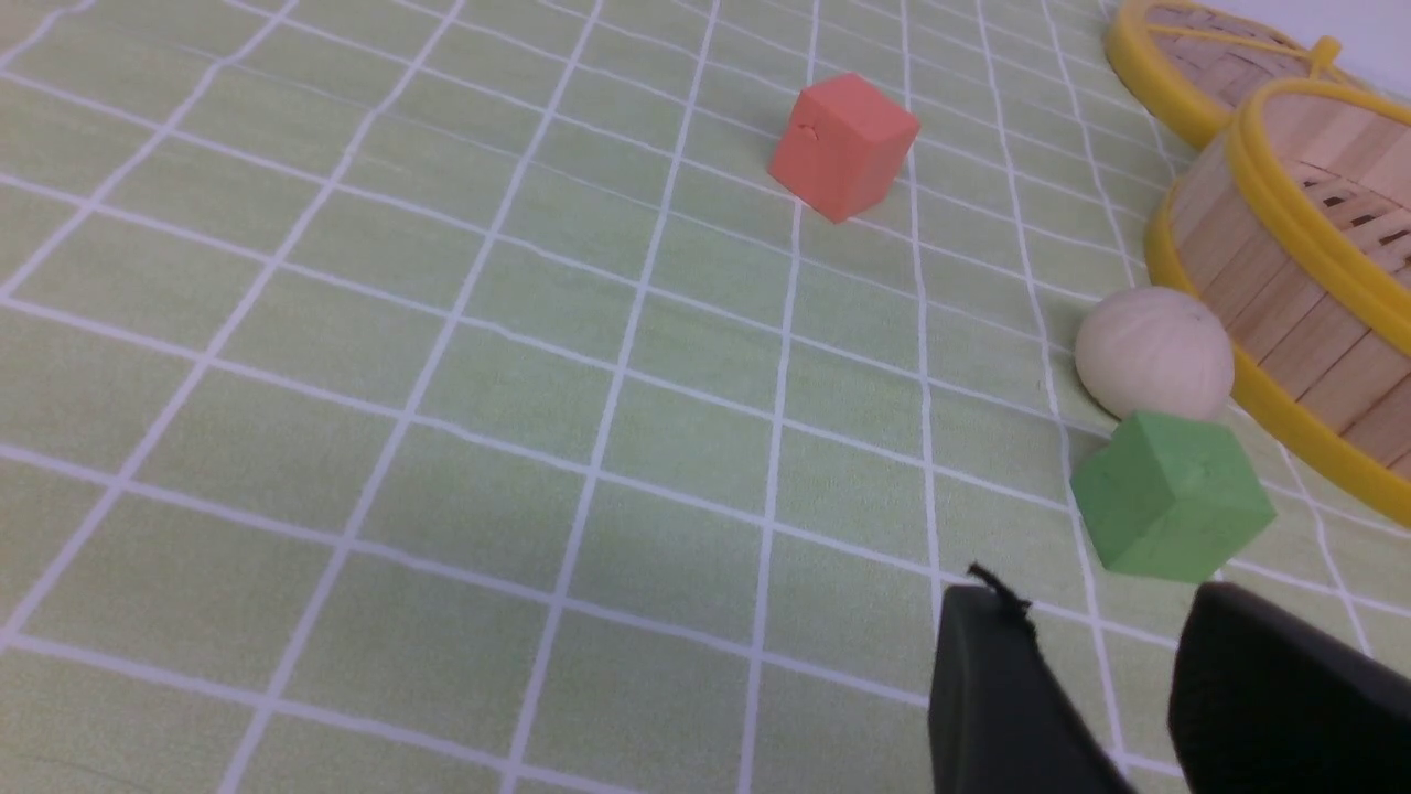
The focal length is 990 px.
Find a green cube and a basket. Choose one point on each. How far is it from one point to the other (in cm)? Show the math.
Green cube: pixel (1169, 492), depth ≈ 26.9 cm
Basket: pixel (1281, 222), depth ≈ 35.3 cm
Difference across the image ≈ 11.8 cm
Depth difference = 35.3 - 26.9 = 8.4 cm
Distance = √(difference across the image² + depth difference²) = √(11.8² + 8.4²) = 14.5 cm
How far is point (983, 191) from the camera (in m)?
0.420
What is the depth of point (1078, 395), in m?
0.343
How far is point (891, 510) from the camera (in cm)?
27.8
